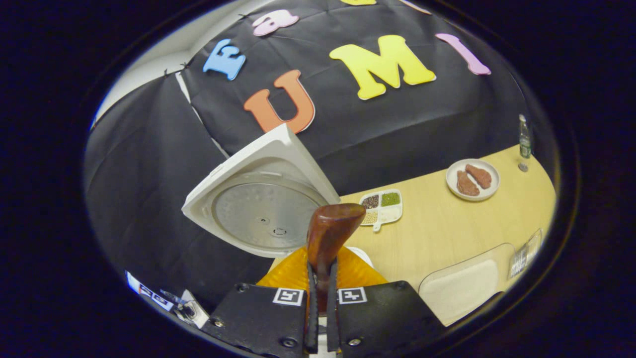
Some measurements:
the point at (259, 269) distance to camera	804mm
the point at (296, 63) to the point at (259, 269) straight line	1259mm
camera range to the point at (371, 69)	448mm
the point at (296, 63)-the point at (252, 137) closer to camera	the point at (296, 63)
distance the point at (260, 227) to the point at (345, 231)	169mm
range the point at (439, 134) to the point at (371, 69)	403mm
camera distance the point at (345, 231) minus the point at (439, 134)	-405mm
